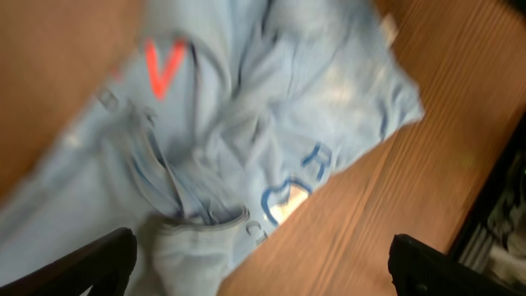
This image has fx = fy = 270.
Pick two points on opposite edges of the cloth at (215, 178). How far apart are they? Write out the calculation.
True size ≈ 20.6 cm
Edges: (122, 70), (266, 238)
Apparent size = √((266 - 122)² + (238 - 70)²) = 221 px
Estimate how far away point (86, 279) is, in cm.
7.1
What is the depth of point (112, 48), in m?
0.209
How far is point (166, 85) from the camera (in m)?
0.215
